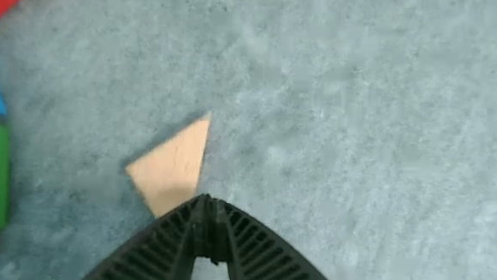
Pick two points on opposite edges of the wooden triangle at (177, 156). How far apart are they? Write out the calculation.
Actual span ≈ 1.9 cm
Opposite edges: (166, 140), (197, 187)
Apparent span = √((197 - 166)² + (187 - 140)²) = 56 px
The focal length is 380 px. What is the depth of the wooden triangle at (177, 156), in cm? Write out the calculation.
Distance from the camera = focal length · actual span / apparent span = 380 · 1.9 / 56 = 12.9 cm
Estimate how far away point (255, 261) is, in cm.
9.4
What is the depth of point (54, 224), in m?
0.134
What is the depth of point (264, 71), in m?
0.145
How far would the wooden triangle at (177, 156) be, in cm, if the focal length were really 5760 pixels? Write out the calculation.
Distance from the camera = focal length · actual span / apparent span = 5760 · 1.9 / 56 = 195.4 cm
